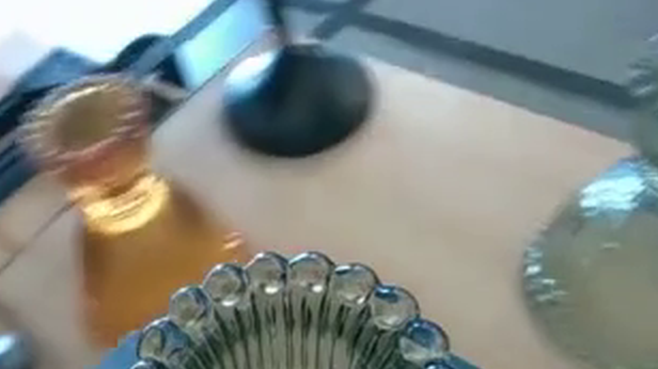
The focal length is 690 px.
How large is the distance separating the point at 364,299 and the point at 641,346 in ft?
0.548

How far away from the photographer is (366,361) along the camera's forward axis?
0.089 meters

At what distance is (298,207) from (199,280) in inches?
2.28

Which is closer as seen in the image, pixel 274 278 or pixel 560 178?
pixel 274 278

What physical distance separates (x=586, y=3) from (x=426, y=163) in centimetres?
177.6

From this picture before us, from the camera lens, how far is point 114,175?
21.6 centimetres

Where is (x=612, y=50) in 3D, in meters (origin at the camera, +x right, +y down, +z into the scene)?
(0.647, -0.307, 1.783)

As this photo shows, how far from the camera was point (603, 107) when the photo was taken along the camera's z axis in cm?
165.8

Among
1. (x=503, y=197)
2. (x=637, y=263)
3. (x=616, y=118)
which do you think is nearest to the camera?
(x=637, y=263)

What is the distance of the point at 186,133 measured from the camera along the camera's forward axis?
12.73 inches

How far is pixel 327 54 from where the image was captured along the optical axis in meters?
0.324

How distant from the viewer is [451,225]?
0.274 meters

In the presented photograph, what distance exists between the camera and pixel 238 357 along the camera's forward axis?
3.57 inches

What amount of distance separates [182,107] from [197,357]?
0.262 metres

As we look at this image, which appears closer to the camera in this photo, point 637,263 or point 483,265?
point 637,263

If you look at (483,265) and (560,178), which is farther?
(560,178)

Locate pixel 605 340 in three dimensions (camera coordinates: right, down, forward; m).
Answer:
(0.085, 0.049, 0.229)

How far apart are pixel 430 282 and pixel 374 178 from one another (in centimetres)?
5.5

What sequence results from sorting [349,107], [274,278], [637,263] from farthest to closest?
[349,107] → [637,263] → [274,278]

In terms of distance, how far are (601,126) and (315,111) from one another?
1.432 meters

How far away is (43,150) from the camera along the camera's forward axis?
0.204 metres

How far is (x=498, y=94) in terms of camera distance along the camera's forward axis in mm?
1719

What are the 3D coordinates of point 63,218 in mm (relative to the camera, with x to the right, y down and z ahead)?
(-200, 25, 503)
